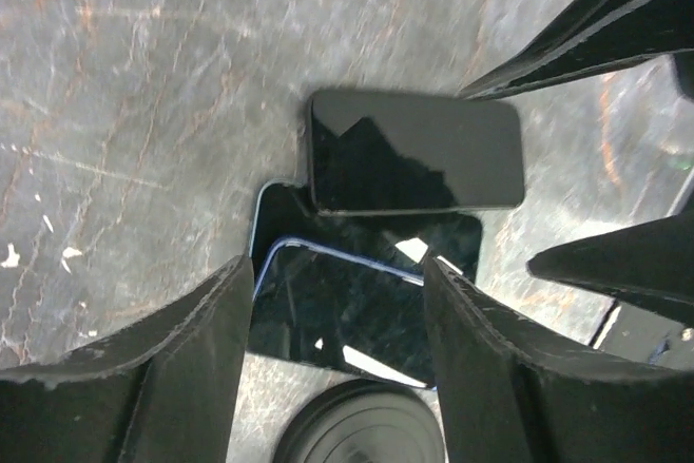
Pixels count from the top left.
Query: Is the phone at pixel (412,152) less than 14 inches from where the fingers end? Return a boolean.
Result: True
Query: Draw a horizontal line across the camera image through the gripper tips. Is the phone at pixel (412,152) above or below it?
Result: Above
